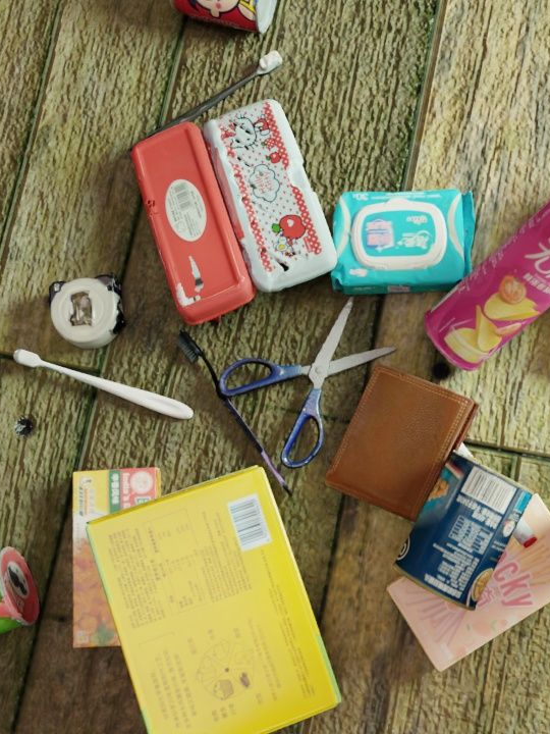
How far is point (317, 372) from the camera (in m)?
0.855
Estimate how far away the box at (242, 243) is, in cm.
87.0
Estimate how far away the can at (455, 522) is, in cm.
76.7
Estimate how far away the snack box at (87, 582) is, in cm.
84.1
